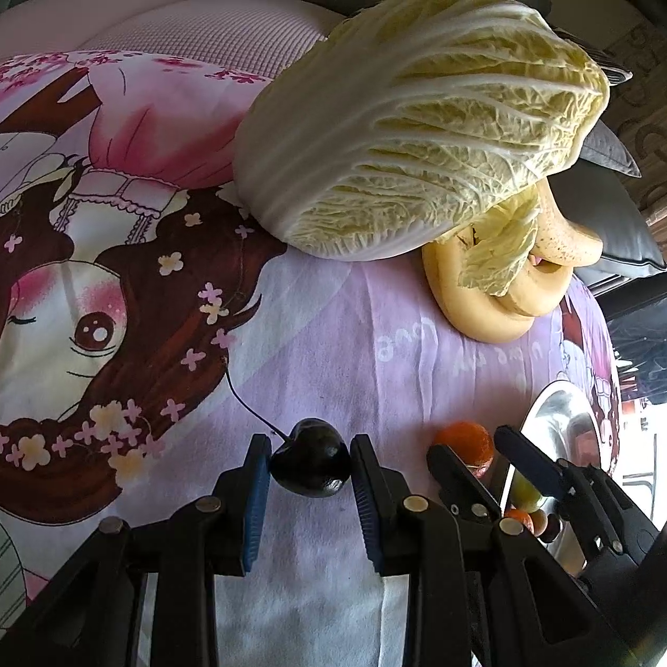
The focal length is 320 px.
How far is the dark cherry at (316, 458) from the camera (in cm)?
11.8
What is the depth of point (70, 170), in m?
0.124
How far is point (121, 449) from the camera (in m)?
0.118
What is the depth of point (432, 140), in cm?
7.8
